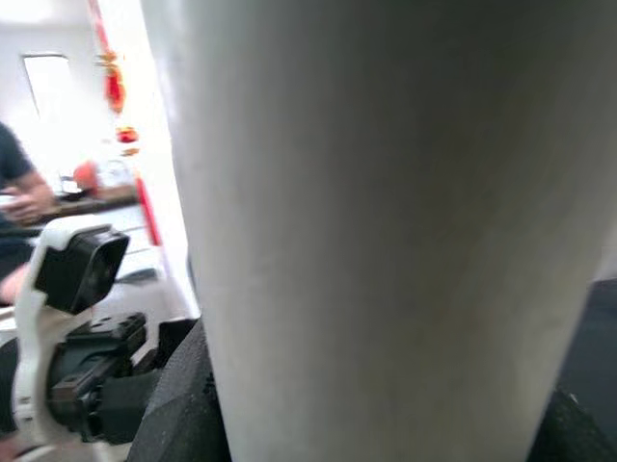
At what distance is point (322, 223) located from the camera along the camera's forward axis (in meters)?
0.047

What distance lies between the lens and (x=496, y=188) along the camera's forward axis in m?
0.044

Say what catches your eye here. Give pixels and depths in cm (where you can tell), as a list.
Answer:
- leg (385,193): 4.4 cm
- person (14,193)

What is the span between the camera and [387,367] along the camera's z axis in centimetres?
5.3

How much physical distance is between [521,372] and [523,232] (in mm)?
23

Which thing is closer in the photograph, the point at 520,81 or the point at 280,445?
the point at 520,81

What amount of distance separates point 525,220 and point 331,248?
0.076ft

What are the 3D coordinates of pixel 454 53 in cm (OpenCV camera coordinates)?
(1.5, -1.8, 4.0)

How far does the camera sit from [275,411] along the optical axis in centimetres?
5.9

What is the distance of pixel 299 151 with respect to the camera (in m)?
0.044

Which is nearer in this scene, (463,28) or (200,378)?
(463,28)

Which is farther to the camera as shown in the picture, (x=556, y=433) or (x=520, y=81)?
(x=556, y=433)

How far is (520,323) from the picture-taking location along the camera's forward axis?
0.051m

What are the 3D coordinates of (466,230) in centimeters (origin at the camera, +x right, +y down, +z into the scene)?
(1.8, 0.1, 4.5)

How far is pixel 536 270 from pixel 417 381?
0.84 inches

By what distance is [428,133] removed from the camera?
42mm

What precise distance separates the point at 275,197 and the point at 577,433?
0.201 feet

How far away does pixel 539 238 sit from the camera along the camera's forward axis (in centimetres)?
4.7
